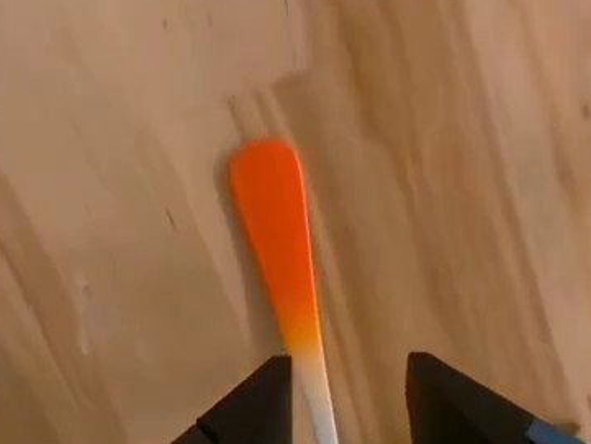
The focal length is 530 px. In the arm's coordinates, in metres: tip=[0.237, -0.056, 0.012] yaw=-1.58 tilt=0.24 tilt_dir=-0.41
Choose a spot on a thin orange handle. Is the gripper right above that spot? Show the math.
Thin orange handle: pixel (290, 277)
Where the gripper would land: (333, 344)
Gap right in the image: about -0.011 m
Gap up in the image: about 0.017 m
Image right, in the arm's axes = (cos(yaw), sin(yaw)) = (cos(-1.58), sin(-1.58)) = (-0.009, -1.000)
Image up, in the arm's axes = (-sin(yaw), cos(yaw)) = (1.000, -0.009)
Move = gap right * image right + gap up * image up = -0.011 * (-0.009, -1.000) + 0.017 * (1.000, -0.009) = (0.017, 0.011) m
New position = tip + move = (0.237, -0.056) + (0.017, 0.011) = (0.254, -0.045) m
Distance to move = sqrt(0.017^2 + 0.011^2) = 0.02025 m
Lined up (within 0.02 m)? 0.02025 >= 0.02, so no
